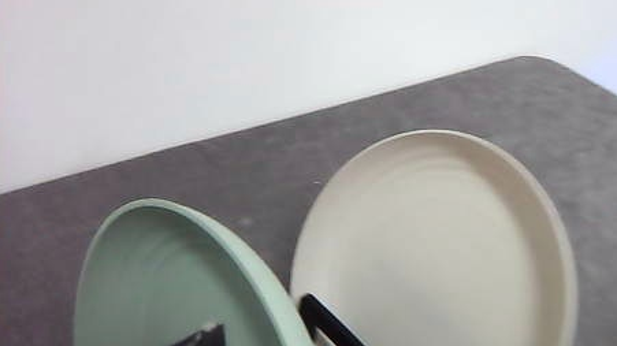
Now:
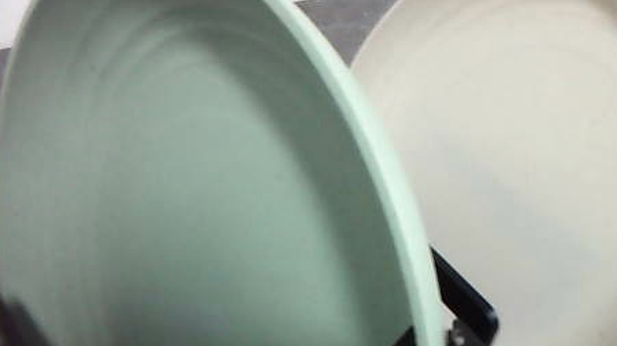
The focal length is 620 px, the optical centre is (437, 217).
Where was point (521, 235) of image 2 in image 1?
[438, 338]
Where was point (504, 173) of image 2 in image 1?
[423, 291]
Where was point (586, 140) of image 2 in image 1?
[478, 268]
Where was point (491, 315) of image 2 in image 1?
out of view
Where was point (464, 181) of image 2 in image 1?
[396, 297]
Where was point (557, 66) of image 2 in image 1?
[456, 214]
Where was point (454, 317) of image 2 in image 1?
out of view
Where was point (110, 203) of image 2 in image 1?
out of view
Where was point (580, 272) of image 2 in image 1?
out of view
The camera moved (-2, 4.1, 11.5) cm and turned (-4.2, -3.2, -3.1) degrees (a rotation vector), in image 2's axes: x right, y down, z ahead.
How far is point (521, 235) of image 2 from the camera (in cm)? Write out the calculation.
In image 1: (438, 338)
Lens distortion: small
Without the rotation = (438, 338) rotated by (4.2, 3.2, 3.1) degrees = (467, 292)
Shift in y = 292 - 235 = 57 px
Pixels from centre = 292 - 217 = 75 px
Depth = (focal length × move down - pixels from centre × move ahead) / shift = (620 × 4.1 - 75 × 11.5) / 57 = (2542 - 862.5) / 57 = 1679.5 / 57 = 29.5 cm
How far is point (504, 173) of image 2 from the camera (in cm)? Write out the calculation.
In image 1: (423, 291)
Lens distortion: small
Without the rotation = (423, 291) rotated by (4.2, 3.2, 3.1) degrees = (455, 245)
Shift in y = 245 - 173 = 72 px
Pixels from centre = 245 - 217 = 28 px
Depth = (focal length × move down - pixels from centre × move ahead) / shift = (620 × 4.1 - 28 × 11.5) / 72 = (2542 - 322) / 72 = 2220 / 72 = 30.8 cm
